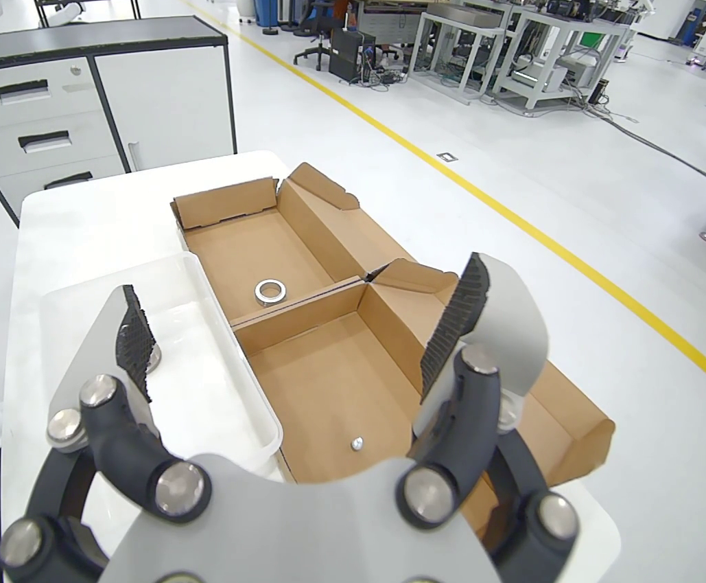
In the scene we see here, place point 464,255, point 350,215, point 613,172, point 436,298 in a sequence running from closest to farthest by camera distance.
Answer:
point 436,298
point 350,215
point 464,255
point 613,172

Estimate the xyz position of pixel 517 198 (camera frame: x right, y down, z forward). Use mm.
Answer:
(1039, -590, 2186)

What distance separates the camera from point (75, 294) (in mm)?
378

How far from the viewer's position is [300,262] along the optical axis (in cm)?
60.1

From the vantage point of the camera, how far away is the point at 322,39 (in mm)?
3734

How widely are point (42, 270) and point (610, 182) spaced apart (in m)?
3.273

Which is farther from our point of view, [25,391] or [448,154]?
[448,154]

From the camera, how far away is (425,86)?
3497 mm

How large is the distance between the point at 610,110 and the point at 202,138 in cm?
451.7

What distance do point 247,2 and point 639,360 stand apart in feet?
21.664

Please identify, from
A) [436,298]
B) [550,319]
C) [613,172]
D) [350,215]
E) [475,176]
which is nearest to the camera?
[436,298]

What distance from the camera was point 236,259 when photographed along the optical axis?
0.577m

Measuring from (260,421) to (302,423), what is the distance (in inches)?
2.78

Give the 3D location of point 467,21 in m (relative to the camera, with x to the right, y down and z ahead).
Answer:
(1.112, -2.586, 3.049)

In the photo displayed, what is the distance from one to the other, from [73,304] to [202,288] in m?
0.162

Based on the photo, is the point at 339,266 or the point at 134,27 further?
the point at 134,27

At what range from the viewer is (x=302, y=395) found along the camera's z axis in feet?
1.452

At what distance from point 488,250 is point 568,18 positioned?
276.9cm

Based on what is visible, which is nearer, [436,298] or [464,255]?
[436,298]

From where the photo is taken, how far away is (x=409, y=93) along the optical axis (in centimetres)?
331.5

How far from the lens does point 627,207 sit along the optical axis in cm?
231.4

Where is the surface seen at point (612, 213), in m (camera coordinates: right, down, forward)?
(1.666, -0.497, 2.232)

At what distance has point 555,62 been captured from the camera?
10.825 feet
